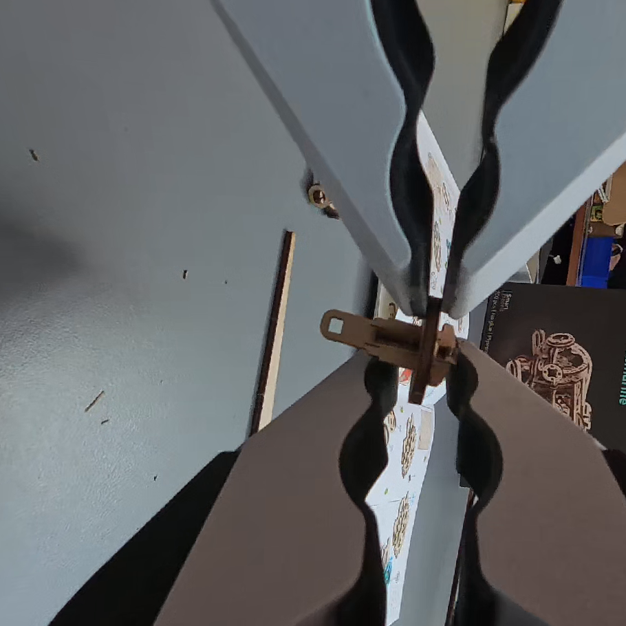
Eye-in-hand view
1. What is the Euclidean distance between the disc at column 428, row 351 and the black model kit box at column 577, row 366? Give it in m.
0.404m.
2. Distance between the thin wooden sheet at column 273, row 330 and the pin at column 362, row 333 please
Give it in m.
0.089m.
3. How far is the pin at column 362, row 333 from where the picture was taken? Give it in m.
0.119m.
